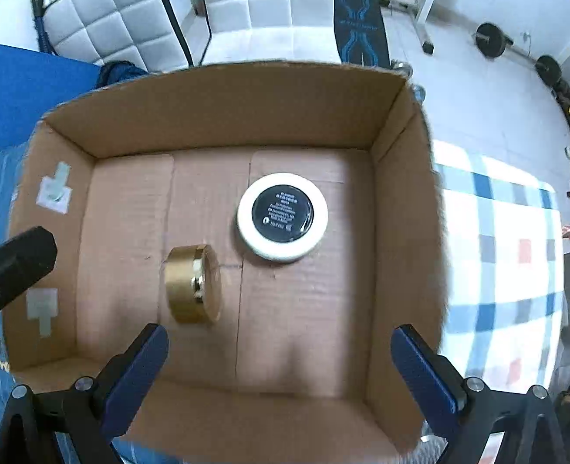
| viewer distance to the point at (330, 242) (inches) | 9.1 |
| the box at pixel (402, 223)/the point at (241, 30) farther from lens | point at (241, 30) |
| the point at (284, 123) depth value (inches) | 8.4 |
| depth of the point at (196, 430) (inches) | 5.3 |
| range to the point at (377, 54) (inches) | 37.7 |
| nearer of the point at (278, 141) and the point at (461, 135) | point at (278, 141) |
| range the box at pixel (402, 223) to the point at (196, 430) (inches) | 7.9 |
